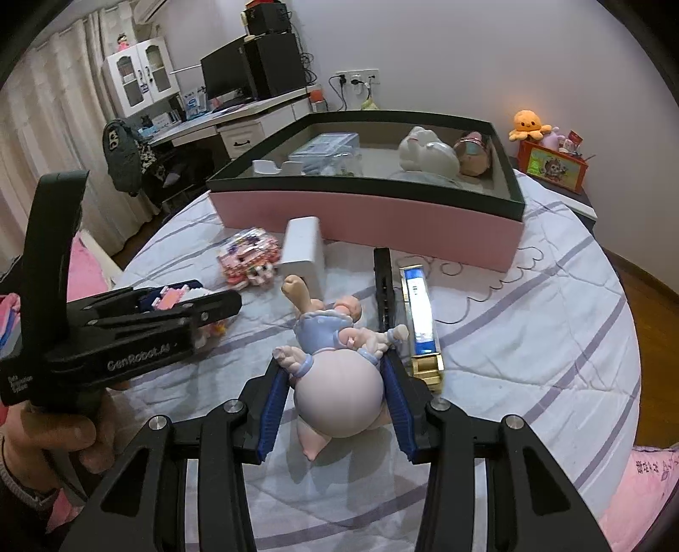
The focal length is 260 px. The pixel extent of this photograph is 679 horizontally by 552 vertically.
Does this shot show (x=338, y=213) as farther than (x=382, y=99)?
No

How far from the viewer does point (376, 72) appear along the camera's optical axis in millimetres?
979

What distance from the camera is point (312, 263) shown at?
0.515 feet

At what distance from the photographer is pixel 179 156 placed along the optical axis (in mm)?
1461

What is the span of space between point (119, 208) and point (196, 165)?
98.2 centimetres

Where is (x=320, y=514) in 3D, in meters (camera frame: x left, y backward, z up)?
(0.007, -0.092, -0.107)

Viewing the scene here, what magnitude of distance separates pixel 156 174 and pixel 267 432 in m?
1.953

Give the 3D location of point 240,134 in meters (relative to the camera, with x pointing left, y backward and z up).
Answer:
(0.448, -1.036, 0.751)

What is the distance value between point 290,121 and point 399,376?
137.7 cm

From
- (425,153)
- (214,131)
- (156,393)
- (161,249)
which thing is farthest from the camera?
(214,131)

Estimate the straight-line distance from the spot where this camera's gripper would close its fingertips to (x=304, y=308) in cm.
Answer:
3.3

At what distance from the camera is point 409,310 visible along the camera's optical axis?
14.1 centimetres

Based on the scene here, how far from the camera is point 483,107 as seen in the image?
862 millimetres

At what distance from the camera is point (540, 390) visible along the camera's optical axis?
4.20 inches

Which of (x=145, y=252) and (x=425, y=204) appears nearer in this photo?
(x=425, y=204)

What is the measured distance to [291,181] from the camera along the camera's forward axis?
0.619 feet

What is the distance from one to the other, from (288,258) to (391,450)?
12.4 centimetres

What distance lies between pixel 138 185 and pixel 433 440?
1952 millimetres

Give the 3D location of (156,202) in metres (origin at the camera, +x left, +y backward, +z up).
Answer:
(1.325, -1.547, 0.663)

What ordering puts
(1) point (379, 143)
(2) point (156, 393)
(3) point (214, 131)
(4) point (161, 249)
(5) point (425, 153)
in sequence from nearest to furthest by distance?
1. (2) point (156, 393)
2. (5) point (425, 153)
3. (4) point (161, 249)
4. (1) point (379, 143)
5. (3) point (214, 131)

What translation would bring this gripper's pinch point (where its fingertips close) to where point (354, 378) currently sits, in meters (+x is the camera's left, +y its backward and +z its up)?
(-0.006, 0.039, 0.005)

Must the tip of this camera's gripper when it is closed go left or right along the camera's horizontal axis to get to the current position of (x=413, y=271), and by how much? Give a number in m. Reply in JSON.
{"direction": "right", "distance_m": 0.048}

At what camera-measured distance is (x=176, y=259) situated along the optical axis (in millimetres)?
242

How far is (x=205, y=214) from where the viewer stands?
29.4cm

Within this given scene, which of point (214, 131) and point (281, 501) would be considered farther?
point (214, 131)

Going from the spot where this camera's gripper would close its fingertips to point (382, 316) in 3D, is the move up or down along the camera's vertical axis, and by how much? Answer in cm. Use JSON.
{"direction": "up", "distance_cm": 2.2}

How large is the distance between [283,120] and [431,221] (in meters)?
1.238
